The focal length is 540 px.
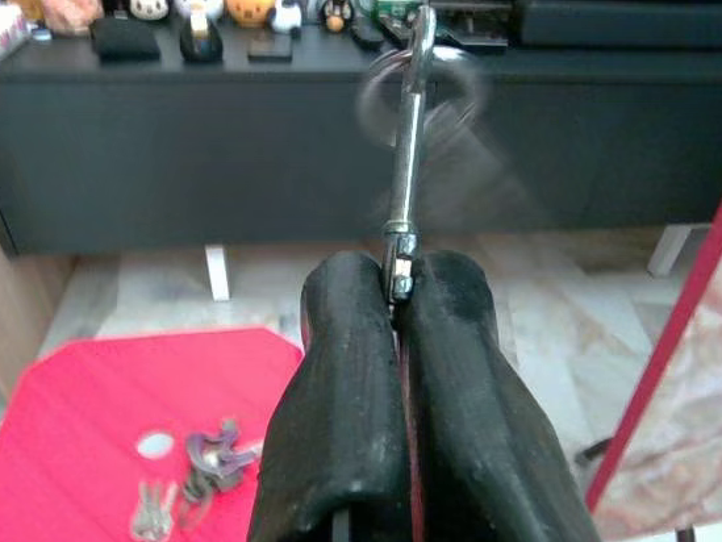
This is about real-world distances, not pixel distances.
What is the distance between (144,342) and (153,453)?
13.4 cm

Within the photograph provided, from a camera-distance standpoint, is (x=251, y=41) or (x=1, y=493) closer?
(x=1, y=493)

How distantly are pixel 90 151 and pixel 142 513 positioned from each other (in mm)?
690

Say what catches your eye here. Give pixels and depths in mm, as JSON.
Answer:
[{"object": "stool", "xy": [59, 417], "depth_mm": 456}, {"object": "carabiner", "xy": [409, 154], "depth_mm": 100}]

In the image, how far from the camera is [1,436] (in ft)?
1.43

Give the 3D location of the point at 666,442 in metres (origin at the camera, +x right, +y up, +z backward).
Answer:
(0.294, -0.166, -0.516)

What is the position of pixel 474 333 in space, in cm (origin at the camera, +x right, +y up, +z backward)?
(1.5, -0.9, -7.4)

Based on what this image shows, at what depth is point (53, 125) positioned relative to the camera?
0.85 m

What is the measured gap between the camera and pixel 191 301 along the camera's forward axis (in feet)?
4.08

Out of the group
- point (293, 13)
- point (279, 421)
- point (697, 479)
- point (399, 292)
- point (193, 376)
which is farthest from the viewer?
point (293, 13)

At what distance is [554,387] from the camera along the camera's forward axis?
1098mm

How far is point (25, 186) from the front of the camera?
896 millimetres

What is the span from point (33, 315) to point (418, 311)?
1187mm

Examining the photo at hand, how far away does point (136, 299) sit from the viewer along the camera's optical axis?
1.24 m

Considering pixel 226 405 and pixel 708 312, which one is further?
pixel 226 405

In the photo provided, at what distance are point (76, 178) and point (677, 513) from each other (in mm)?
1000

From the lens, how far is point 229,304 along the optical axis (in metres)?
1.24

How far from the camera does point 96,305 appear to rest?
121.3 cm
